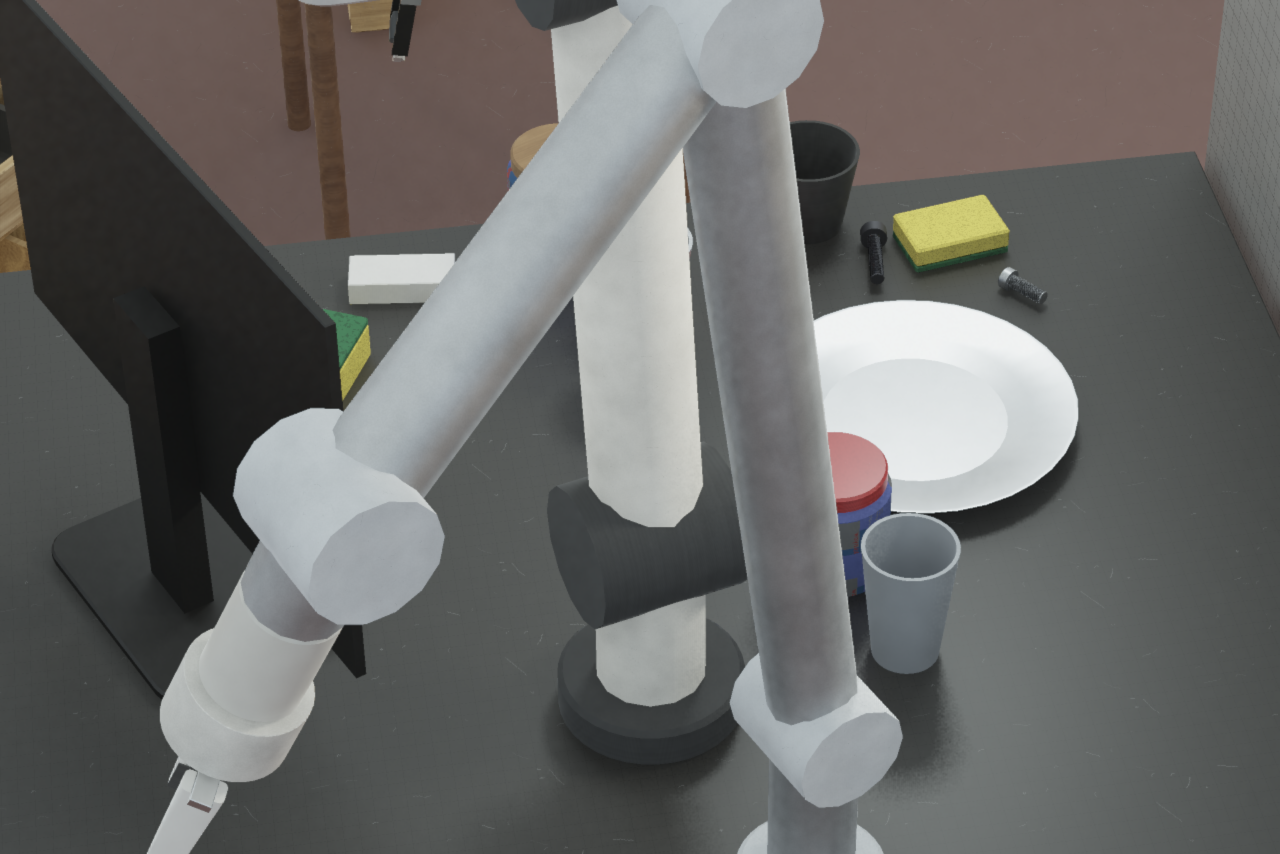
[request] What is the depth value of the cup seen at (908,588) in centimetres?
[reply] 254
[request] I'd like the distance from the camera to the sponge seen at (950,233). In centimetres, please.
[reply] 298
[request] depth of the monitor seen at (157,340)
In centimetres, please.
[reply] 249
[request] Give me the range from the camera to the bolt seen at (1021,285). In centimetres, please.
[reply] 294
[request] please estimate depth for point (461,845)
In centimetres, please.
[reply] 249
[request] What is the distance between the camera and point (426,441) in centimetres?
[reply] 184
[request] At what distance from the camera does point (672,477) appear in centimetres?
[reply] 242
